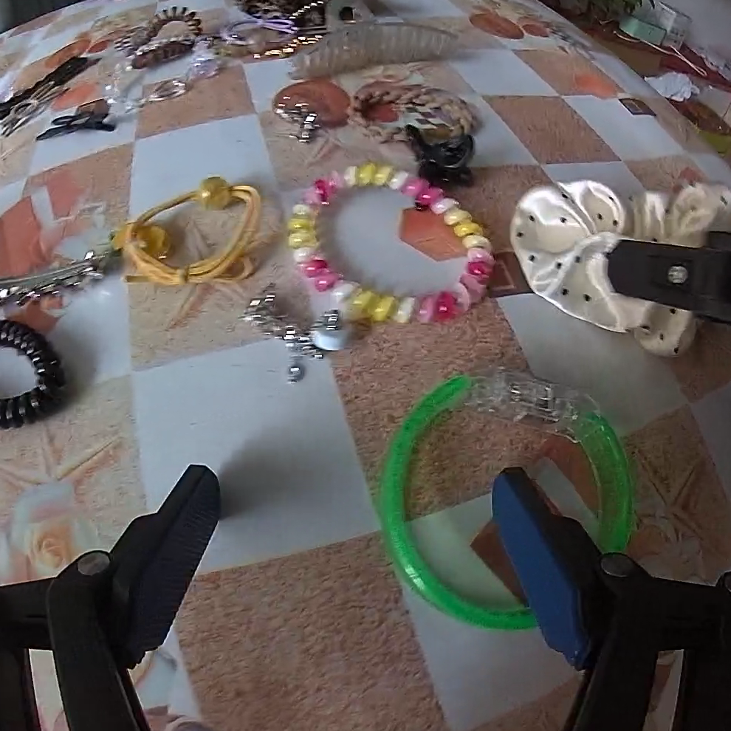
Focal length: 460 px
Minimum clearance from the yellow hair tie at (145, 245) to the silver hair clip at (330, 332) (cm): 1.1
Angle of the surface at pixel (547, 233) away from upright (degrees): 46
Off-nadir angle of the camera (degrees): 27
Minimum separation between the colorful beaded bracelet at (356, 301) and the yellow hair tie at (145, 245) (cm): 1.1
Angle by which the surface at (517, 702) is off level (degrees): 0
